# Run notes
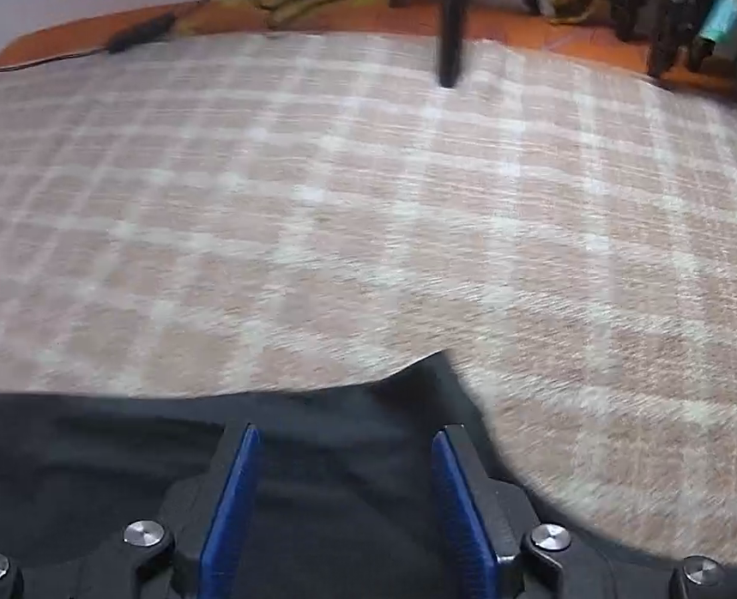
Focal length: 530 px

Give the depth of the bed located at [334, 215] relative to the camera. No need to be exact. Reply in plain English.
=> Roughly 10 inches from the viewpoint.
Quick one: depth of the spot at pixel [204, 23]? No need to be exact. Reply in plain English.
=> Looks like 15 inches.
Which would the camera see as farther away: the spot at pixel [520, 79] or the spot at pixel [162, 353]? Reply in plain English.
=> The spot at pixel [520, 79], I'd say.
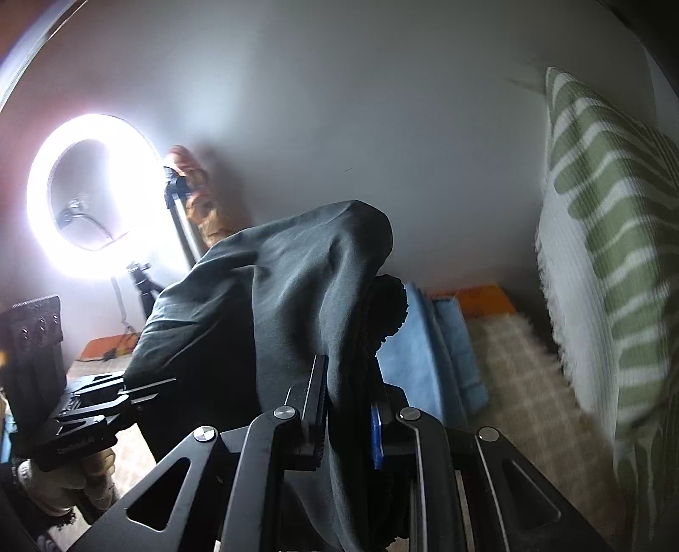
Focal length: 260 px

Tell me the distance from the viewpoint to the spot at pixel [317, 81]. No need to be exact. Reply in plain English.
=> Its depth is about 10 inches.
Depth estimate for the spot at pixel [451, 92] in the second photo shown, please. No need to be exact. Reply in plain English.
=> I'd estimate 10 inches.
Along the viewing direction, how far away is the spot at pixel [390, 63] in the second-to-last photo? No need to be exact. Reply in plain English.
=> I'd say 13 inches.
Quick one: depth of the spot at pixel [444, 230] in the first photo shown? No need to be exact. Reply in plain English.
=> It's about 10 inches away.
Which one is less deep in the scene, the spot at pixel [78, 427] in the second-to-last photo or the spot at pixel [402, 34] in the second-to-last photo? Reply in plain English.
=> It looks like the spot at pixel [78, 427] in the second-to-last photo is nearer.
